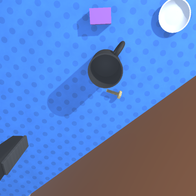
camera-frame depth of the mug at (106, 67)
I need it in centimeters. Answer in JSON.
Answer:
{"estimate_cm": 47.6}
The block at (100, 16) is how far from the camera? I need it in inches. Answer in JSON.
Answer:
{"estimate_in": 16.0}
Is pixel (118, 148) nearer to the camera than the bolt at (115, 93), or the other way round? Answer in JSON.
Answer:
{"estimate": "bolt at (115, 93)"}
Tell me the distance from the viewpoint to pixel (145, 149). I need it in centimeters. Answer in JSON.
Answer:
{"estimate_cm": 88.0}
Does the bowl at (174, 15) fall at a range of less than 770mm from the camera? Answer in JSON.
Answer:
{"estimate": true}
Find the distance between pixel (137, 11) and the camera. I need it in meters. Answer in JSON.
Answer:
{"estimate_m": 0.425}
